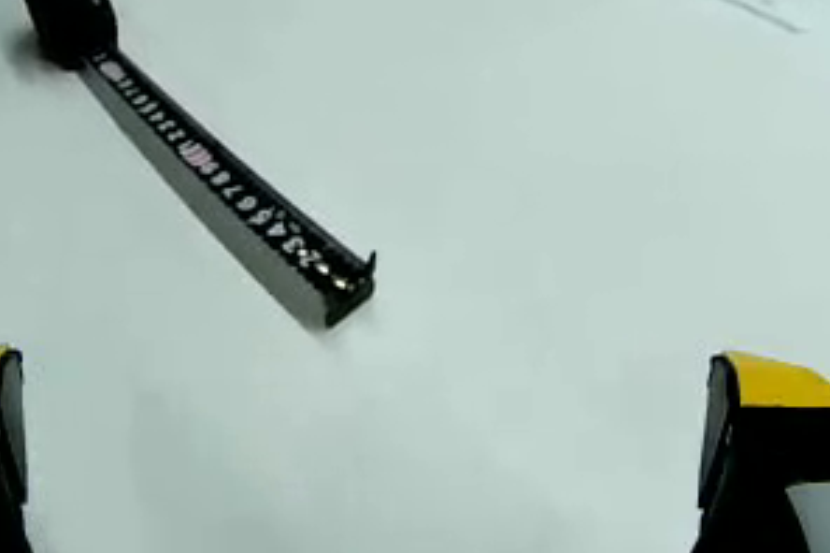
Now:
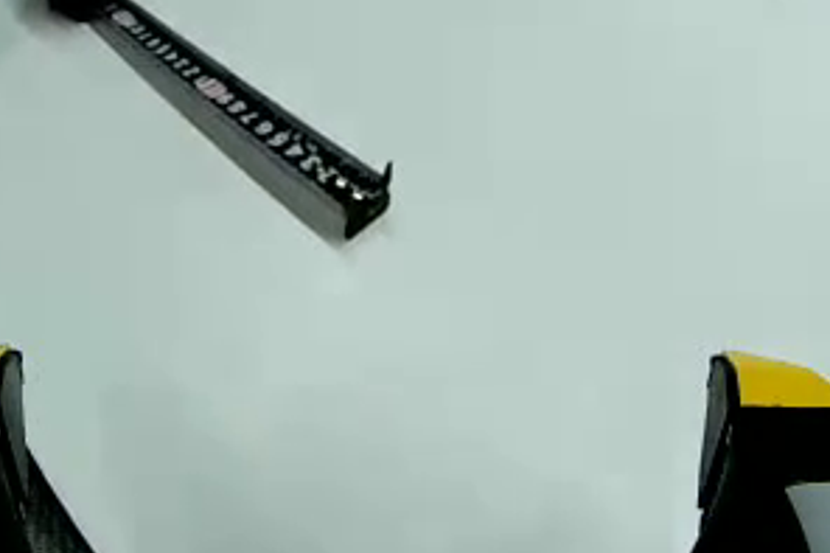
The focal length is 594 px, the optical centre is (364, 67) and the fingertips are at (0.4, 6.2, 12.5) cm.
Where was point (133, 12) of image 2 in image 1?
[121, 64]
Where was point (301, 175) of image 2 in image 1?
[282, 258]
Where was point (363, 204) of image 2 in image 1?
[345, 293]
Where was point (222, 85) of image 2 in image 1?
[207, 152]
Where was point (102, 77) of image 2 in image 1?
[87, 132]
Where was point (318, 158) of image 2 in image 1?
[301, 240]
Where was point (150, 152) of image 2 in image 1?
[130, 221]
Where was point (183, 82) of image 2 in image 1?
[167, 147]
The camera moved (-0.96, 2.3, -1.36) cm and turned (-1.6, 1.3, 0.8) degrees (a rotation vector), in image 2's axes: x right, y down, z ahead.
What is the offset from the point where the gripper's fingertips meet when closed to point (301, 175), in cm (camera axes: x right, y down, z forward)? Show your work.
Match in image 1: (282, 258)
Lens distortion: too large to triangulate
Estimated depth: about 22.6 cm
Right of the camera = (x - centre x) * depth / focal length = (301 - 364) * 22.6 / 594 = -2.4 cm
Down from the camera = (y - centre y) * depth / focal length = (175 - 67) * 22.6 / 594 = 4.1 cm
Offset = (right, down, depth) - fingertips = (-2.4, 4.1, 22.6) - (0.4, 6.2, 12.5) = (-2.8, -2.1, 10.1) cm
Between the fingers? no
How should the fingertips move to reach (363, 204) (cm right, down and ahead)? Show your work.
Match in image 1: (345, 293)
Lens distortion: too large to triangulate
Estimated depth: about 21.4 cm
Right of the camera = (x - centre x) * depth / focal length = (363 - 364) * 21.4 / 594 = 0.0 cm
Down from the camera = (y - centre y) * depth / focal length = (204 - 67) * 21.4 / 594 = 4.9 cm
Offset = (right, down, depth) - fingertips = (0.0, 4.9, 21.4) - (0.4, 6.2, 12.5) = (-0.4, -1.3, 8.9) cm
Between the fingers? no
